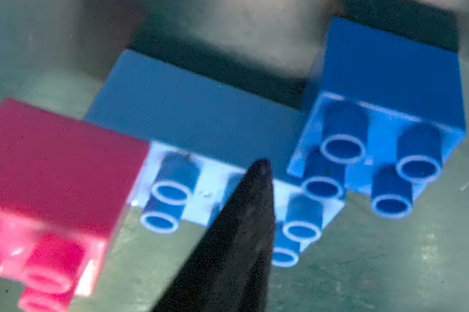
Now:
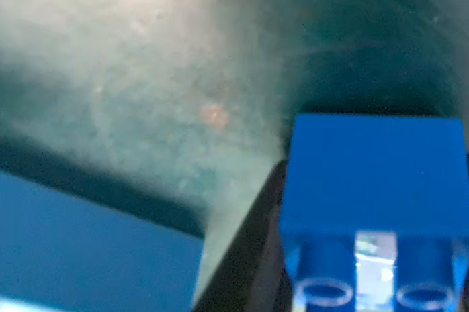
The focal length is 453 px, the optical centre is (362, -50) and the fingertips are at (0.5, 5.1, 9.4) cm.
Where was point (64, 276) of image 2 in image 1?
[236, 141]
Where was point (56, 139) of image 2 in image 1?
[221, 39]
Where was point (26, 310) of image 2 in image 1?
[220, 166]
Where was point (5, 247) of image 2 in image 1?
[196, 121]
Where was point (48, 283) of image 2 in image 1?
[228, 146]
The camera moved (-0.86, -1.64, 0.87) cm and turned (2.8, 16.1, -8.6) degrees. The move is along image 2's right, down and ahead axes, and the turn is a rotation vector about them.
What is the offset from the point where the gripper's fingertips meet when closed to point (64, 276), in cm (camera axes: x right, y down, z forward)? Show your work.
Same point in image 1: (236, 141)
Lens distortion: small
With the camera's turn undone = (236, 141) rotated by (-2.8, -16.1, 8.6) degrees = (42, 162)
Disparity in y = 162 − 276 = -114 px
Pixels from centre = 162 − (-50) = 212 px
Depth = (focal length × move down − pixels from centre × move ahead) / disparity = (453 × (-1.64) − 212 × 0.87) / (-114) = (-742.92 − 184.44) / (-114) = -927.36 / (-114) = 8.1 cm
Right of the camera ≈ -5.4 cm
Down from the camera ≈ 5.5 cm
From the fingertips = (right, down, depth) − fingertips = (-5.4, 5.5, 8.1) − (0.5, 5.1, 9.4) = (-5.9, 0.4, -1.3) cm
Between the fingers? no
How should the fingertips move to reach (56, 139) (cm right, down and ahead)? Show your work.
Same point in image 1: (221, 39)
Lens distortion: small
With the camera's turn undone = (221, 39) rotated by (-2.8, -16.1, 8.6) degrees = (45, 41)
Disparity in y = 41 − 139 = -98 px
Pixels from centre = 41 − (-50) = 91 px
Depth = (focal length × move down − pixels from centre × move ahead) / disparity = (453 × (-1.64) − 91 × 0.87) / (-98) = (-742.92 − 79.17) / (-98) = -822.09 / (-98) = 8.4 cm
Right of the camera ≈ -5.7 cm
Down from the camera ≈ 3.3 cm
From the fingertips = (right, down, depth) − fingertips = (-5.7, 3.3, 8.4) − (0.5, 5.1, 9.4) = (-6.2, -1.8, -1.0) cm
Between the fingers? no
